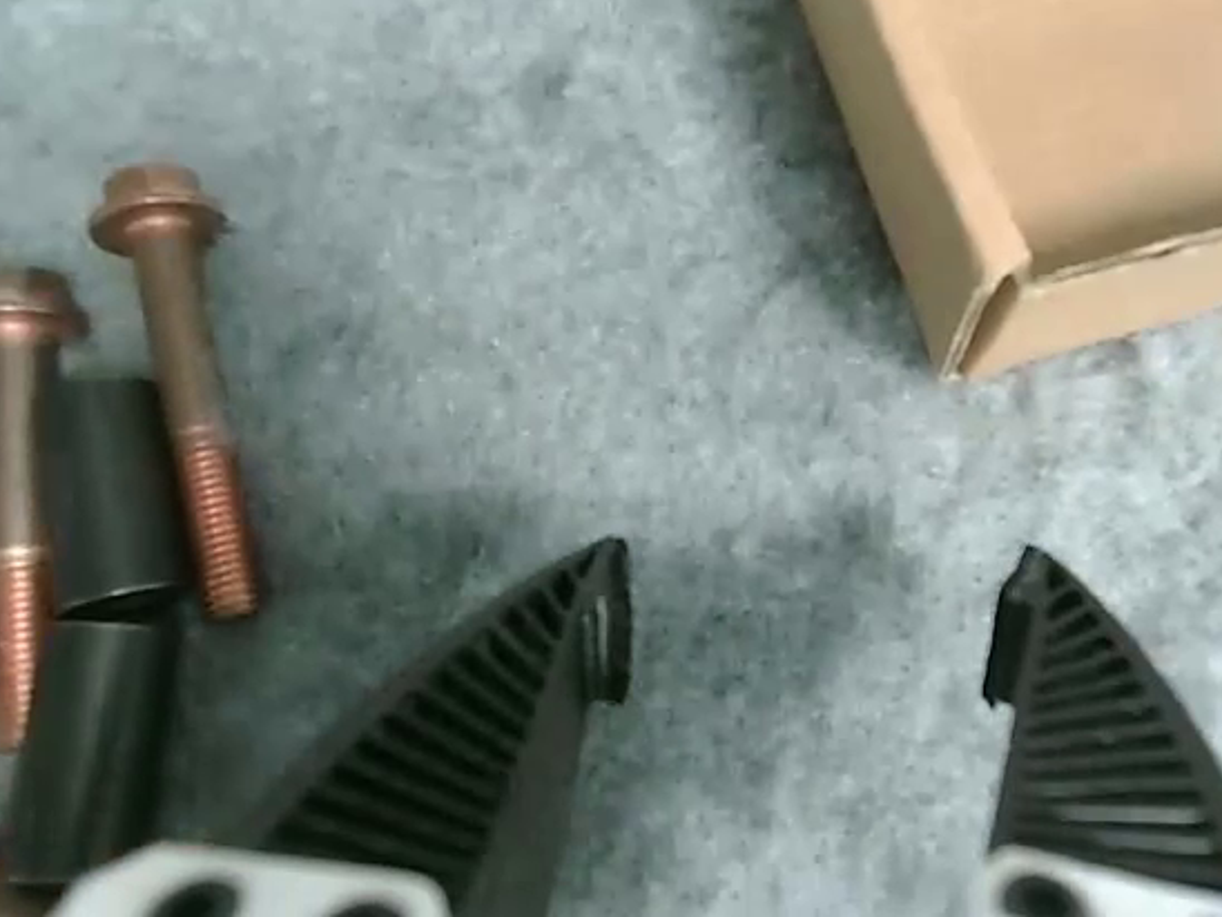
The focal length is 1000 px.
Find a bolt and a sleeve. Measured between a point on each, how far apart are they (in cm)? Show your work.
Bolt: pixel (175, 384), depth ≈ 14.9 cm
Sleeve: pixel (110, 496), depth ≈ 14.0 cm
Gap across the image ≈ 1.6 cm
Depth gap = 14.9 − 14.0 = 0.9 cm
Total distance = √(gap across the image² + depth gap²) = √(1.6² + 0.9²) = 1.8 cm
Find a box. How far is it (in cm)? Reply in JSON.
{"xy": [1124, 72], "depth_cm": 16.0}
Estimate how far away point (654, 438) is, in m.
0.150
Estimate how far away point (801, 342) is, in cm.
15.2
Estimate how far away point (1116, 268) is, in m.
0.110
